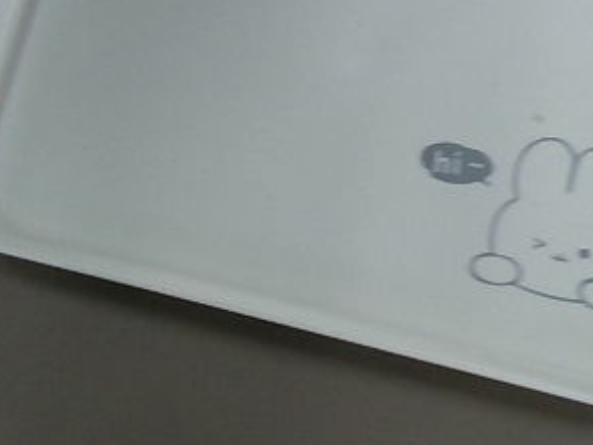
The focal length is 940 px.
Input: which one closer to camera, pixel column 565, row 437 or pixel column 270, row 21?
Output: Pixel column 565, row 437
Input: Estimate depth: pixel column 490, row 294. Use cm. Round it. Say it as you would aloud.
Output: Thirty-five centimetres
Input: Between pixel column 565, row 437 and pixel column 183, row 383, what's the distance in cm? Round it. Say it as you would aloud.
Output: Fifteen centimetres
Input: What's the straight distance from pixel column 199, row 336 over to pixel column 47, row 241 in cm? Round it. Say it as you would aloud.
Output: Seven centimetres
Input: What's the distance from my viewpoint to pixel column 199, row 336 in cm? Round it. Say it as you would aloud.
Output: Thirty-seven centimetres
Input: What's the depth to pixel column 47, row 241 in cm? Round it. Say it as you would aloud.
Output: Thirty-eight centimetres
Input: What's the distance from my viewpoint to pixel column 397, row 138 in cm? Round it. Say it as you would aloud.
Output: Thirty-seven centimetres
